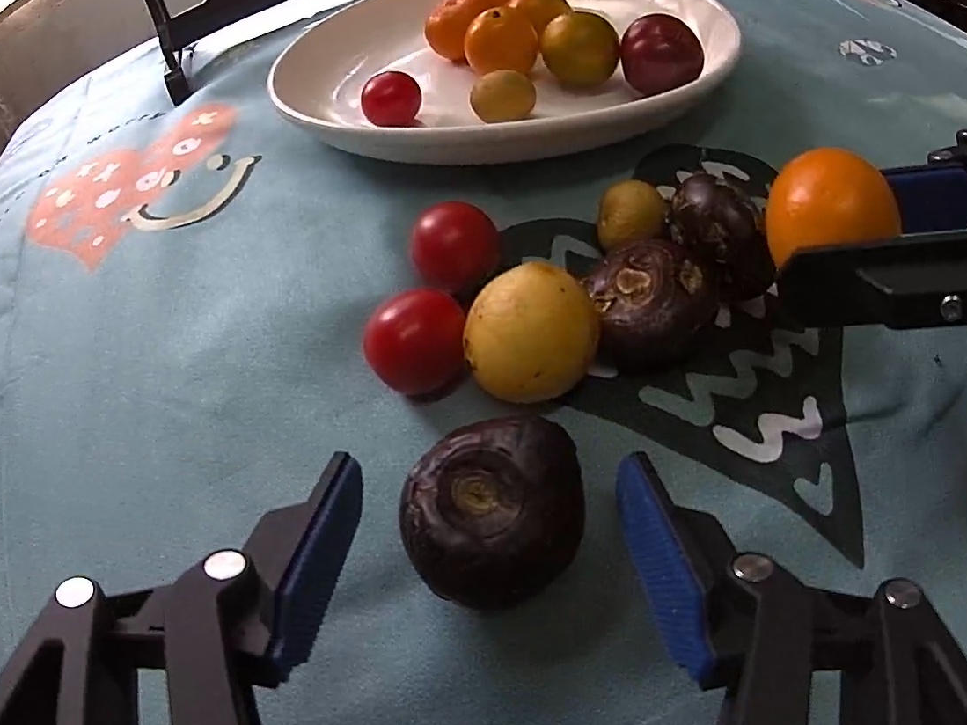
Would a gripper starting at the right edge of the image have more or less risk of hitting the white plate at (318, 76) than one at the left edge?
less
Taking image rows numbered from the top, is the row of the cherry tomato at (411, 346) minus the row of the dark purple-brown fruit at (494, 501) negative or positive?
negative
